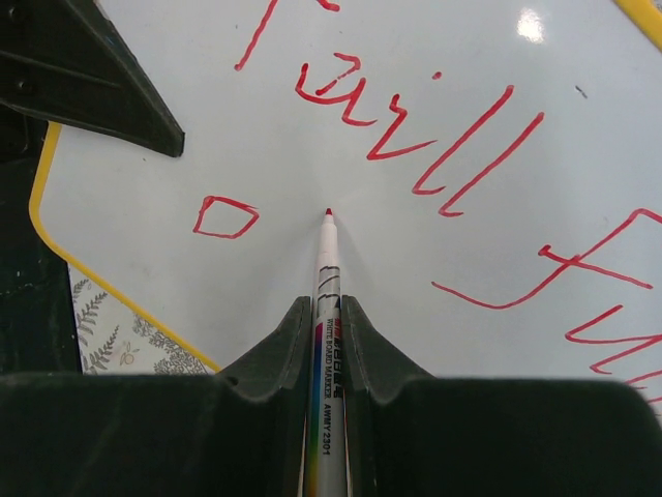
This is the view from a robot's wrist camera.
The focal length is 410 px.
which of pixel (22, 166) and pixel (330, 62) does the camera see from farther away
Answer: pixel (22, 166)
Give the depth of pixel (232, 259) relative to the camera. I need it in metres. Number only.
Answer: 0.203
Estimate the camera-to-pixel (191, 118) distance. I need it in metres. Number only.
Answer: 0.174
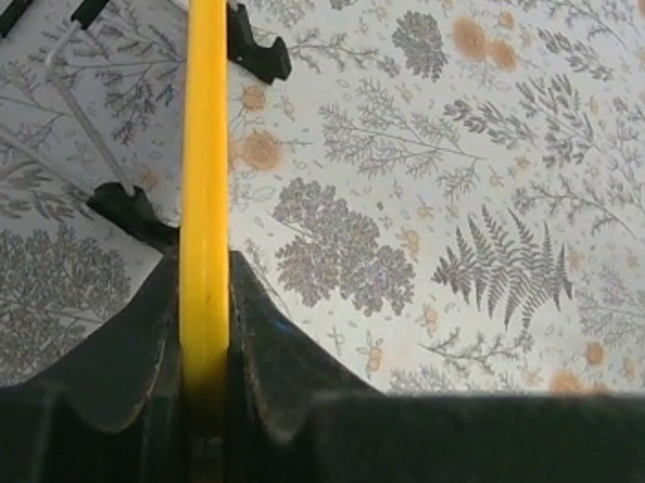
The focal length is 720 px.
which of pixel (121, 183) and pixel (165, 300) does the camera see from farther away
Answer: pixel (121, 183)
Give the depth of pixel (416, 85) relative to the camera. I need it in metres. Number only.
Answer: 0.599
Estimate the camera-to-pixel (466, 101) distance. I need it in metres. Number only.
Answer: 0.627
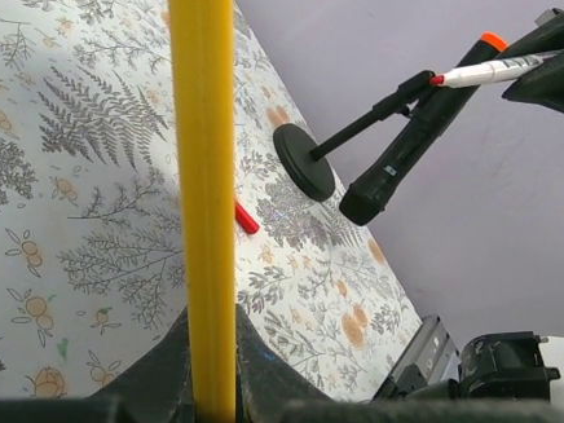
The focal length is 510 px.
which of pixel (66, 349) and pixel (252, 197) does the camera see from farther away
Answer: pixel (252, 197)
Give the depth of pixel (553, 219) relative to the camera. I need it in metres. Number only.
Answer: 0.728
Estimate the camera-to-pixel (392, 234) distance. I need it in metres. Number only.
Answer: 0.814
